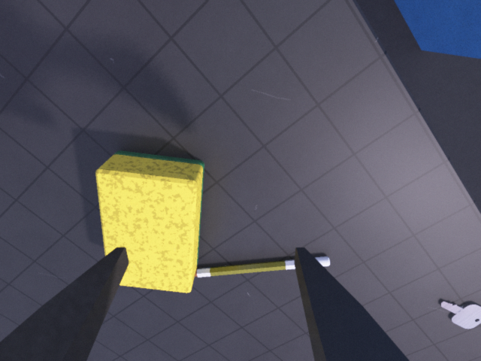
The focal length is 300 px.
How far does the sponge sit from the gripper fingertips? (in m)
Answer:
0.067 m
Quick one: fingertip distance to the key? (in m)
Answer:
0.260 m
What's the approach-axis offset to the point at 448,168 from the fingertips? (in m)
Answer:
0.077 m
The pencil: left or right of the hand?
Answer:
right
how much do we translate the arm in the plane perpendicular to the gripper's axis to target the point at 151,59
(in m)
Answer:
0.040 m left, 0.081 m up
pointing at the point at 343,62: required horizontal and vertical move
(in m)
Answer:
0.077 m right, 0.079 m up
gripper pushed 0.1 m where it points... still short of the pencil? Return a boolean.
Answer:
false
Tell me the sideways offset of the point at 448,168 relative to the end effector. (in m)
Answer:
0.159 m right
